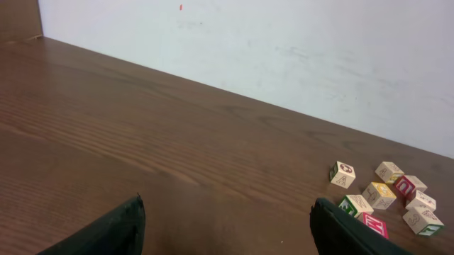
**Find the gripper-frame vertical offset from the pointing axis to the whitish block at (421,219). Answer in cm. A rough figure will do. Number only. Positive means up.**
-20

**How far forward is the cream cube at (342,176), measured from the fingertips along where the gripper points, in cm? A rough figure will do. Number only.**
24

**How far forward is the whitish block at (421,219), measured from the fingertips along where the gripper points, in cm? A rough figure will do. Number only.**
17

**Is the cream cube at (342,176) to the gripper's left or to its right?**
right

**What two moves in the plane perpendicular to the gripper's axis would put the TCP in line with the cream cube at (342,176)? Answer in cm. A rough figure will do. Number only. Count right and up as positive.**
(19, -17)

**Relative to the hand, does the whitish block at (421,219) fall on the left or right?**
right

